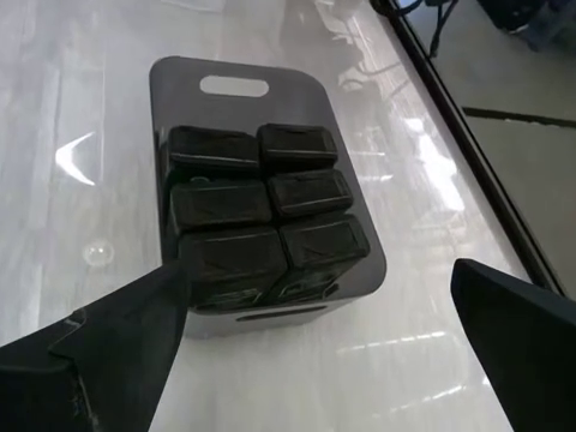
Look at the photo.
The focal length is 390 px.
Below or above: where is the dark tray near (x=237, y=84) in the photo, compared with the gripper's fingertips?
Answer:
above
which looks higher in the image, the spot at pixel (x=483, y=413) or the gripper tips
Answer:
the gripper tips
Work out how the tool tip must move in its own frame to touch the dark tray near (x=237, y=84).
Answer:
5.6 cm left; 4.4 cm up; 23.7 cm forward
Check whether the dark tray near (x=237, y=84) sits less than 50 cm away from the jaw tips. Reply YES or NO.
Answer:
YES
